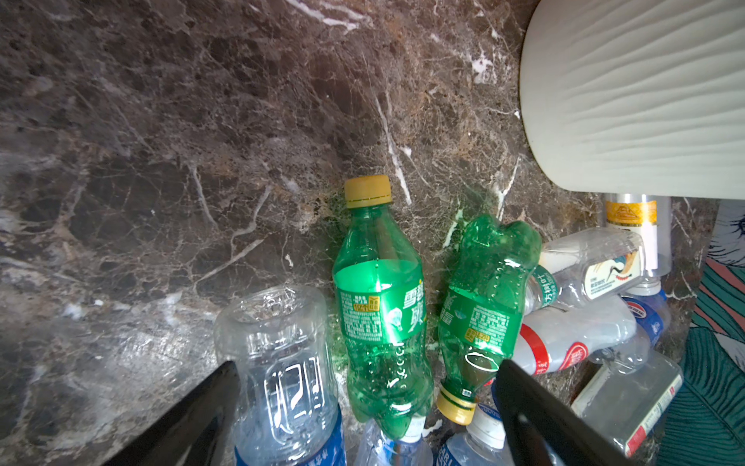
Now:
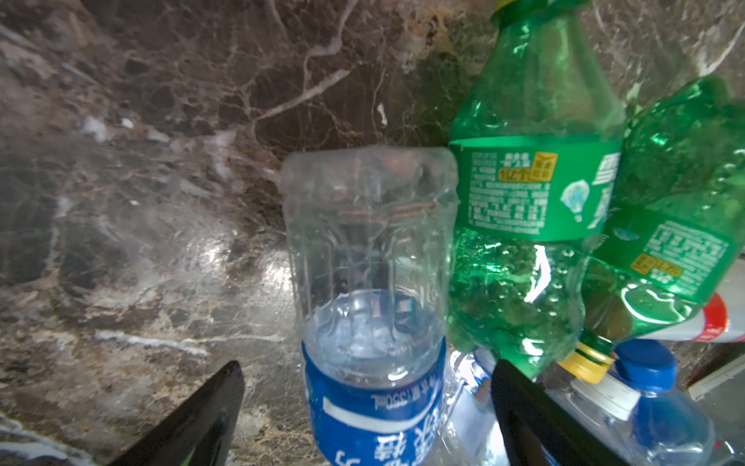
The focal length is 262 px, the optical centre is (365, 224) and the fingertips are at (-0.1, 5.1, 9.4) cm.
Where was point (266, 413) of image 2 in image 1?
out of view
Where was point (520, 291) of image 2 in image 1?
[383, 375]
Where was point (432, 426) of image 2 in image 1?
out of view
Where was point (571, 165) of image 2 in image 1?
[388, 300]
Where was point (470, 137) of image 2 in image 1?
[339, 282]
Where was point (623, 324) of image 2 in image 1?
[474, 376]
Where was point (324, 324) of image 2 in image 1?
[247, 433]
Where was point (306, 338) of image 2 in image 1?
[237, 446]
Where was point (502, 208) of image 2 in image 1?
[359, 326]
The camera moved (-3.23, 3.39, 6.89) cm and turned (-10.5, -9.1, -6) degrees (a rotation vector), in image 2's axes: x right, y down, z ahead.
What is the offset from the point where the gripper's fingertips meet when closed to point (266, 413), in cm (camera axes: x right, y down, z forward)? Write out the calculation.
Same point in image 1: out of view, so can't triangulate
Depth ≈ 15.5 cm
Right of the camera ≈ -5.9 cm
Down from the camera ≈ 10.5 cm
Offset = (right, down, depth) − fingertips = (-5.9, 10.5, 15.5) − (-0.1, 5.1, 9.4) = (-5.8, 5.4, 6.1) cm
If I closed now, would that point be between the fingertips? no
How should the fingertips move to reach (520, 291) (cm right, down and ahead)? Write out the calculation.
Same point in image 1: (383, 375)
Lens distortion: small
With the camera's turn undone = (383, 375) rotated by (10.5, 9.1, 6) degrees = (410, 322)
Parallax in x = 410 − 520 = -110 px
Pixels from centre = 410 − 365 = 45 px
Depth = (focal length × move right − pixels from centre × move ahead) / parallax = (262 × (-3.23) − 45 × 6.89) / (-110) = (-846.26 − 310.05) / (-110) = -1156.31 / (-110) = 10.5 cm
Right of the camera ≈ 6.3 cm
Down from the camera ≈ 2.5 cm
Offset = (right, down, depth) − fingertips = (6.3, 2.5, 10.5) − (-0.1, 5.1, 9.4) = (6.4, -2.6, 1.1) cm
If I closed now, would that point be between the fingertips? no
